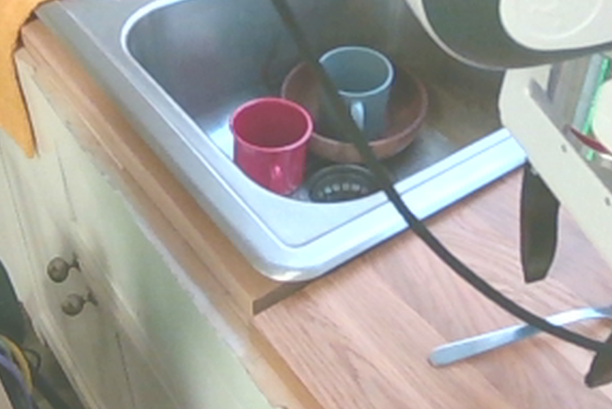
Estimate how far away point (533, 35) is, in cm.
32.0
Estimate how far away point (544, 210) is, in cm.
51.9
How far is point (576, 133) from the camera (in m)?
0.43
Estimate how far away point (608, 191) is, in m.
0.43
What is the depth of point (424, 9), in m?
0.33
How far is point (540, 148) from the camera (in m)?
0.49
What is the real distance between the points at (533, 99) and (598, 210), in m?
0.08
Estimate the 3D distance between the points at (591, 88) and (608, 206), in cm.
7.6
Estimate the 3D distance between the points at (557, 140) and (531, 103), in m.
0.03
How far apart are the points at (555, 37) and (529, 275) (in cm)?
27.6
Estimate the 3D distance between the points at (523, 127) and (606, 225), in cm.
9.1
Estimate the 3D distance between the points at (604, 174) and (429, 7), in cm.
17.1
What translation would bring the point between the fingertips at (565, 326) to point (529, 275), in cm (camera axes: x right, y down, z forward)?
-1.6, -2.6, 2.7
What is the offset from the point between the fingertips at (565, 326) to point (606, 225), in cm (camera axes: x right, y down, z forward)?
-0.8, -7.8, -9.1
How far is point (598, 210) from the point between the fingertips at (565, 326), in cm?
12.1
